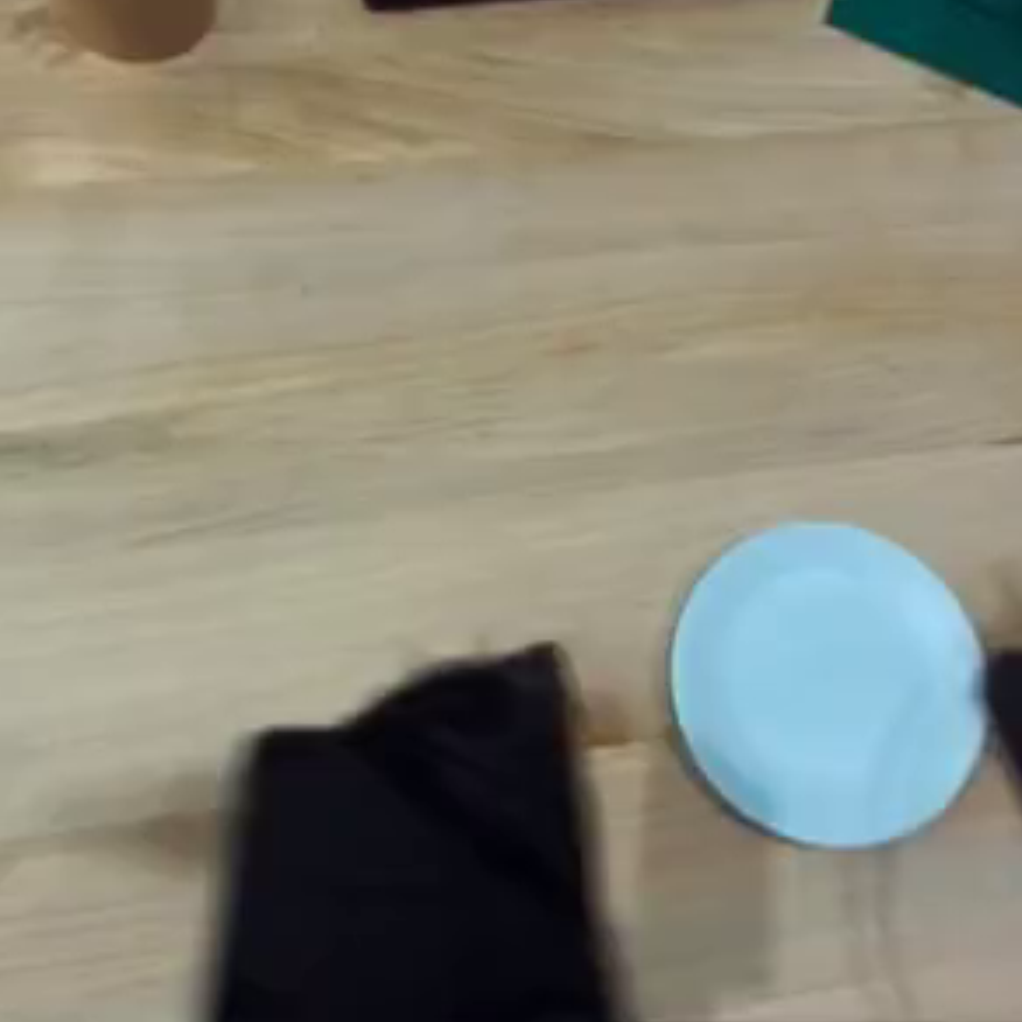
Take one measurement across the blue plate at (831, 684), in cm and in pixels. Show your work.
True span ≈ 11.6 cm
Opposite edges: (827, 523), (827, 848)
Apparent span = 848 - 523 = 325 px
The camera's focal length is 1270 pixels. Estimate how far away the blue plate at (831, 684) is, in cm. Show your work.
Depth = focal length · true span / apparent span = 1270 · 11.6 / 325 = 45.3 cm
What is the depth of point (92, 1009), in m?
0.399
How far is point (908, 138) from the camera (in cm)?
51.5
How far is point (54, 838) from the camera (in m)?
0.409
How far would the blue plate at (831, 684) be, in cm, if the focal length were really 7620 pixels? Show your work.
Depth = focal length · true span / apparent span = 7620 · 11.6 / 325 = 272.0 cm
